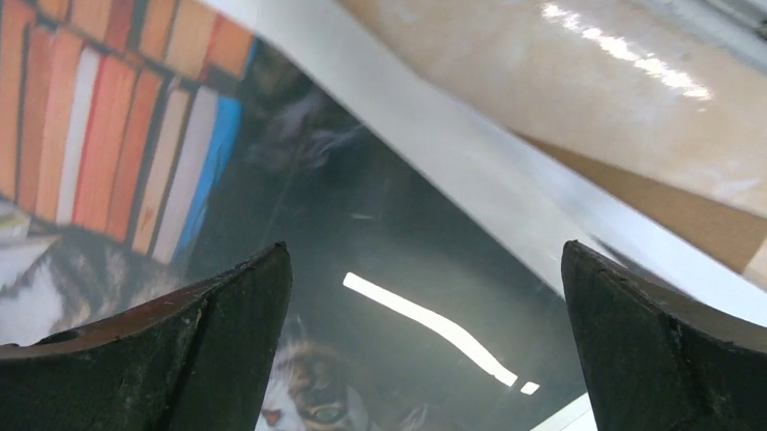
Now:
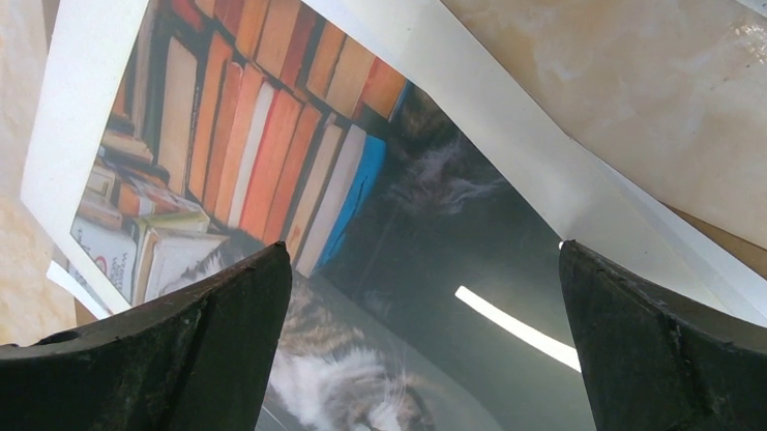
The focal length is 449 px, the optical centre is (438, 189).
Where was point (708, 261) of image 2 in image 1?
[546, 173]
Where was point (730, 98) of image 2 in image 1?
[544, 28]
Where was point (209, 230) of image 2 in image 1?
[30, 233]
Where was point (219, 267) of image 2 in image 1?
[52, 276]
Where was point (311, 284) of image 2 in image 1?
[173, 271]
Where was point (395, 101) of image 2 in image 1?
[245, 57]
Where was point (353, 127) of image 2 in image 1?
[202, 90]
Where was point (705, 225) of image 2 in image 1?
[539, 141]
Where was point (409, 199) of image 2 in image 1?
[272, 158]
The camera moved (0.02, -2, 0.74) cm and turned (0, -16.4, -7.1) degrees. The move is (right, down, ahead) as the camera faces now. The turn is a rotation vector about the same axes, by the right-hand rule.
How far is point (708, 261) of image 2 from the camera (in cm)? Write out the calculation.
In image 1: (546, 173)
Lens distortion: small
Corrected for the turn = (546, 173) rotated by (0, 16.4, 7.1) degrees = (697, 195)
Parallax in y = 195 - 261 = -66 px
Pixels from centre = 195 - 189 = 6 px
Depth = (focal length · move down - pixels from centre · move ahead) / parallax = (449 · (-2) - 6 · 0.74) / (-66) = (-898 - 4.44) / (-66) = -902.44 / (-66) = 13.7 cm
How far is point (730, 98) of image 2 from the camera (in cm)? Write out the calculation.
In image 1: (544, 28)
Lens distortion: small
Corrected for the turn = (544, 28) rotated by (0, 16.4, 7.1) degrees = (717, 32)
Parallax in y = 32 - 98 = -66 px
Pixels from centre = 32 - 189 = -157 px
Depth = (focal length · move down - pixels from centre · move ahead) / parallax = (449 · (-2) - (-157) · 0.74) / (-66) = (-898 - (-116.18)) / (-66) = -781.82 / (-66) = 11.8 cm
